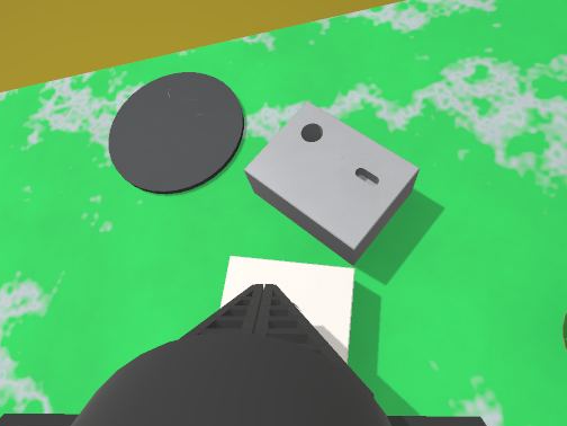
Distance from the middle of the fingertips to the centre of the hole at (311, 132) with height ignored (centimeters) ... 10
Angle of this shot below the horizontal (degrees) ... 66
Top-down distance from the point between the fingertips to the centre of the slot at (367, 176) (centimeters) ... 8
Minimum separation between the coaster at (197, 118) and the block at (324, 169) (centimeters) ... 3
